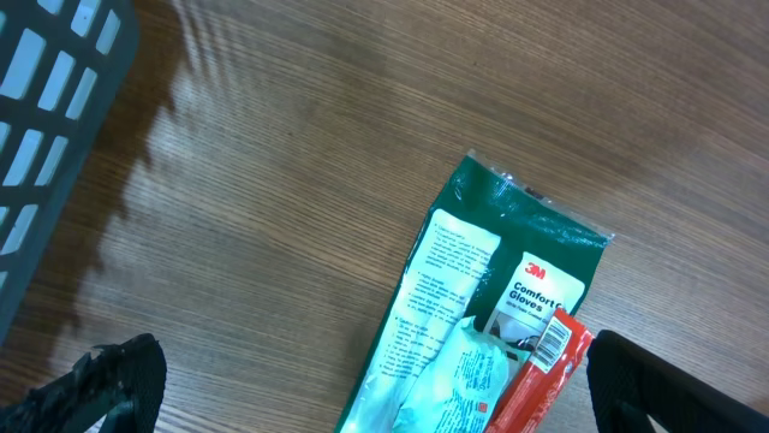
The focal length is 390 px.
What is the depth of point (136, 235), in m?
0.247
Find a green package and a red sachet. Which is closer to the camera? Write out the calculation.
Green package: at (506, 256), depth ≈ 27.2 cm
Red sachet: at (543, 377), depth ≈ 23.8 cm
Comparison: 23.8 < 27.2
Closer to the camera: red sachet
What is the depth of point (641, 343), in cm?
31.0
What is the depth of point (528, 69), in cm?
29.0
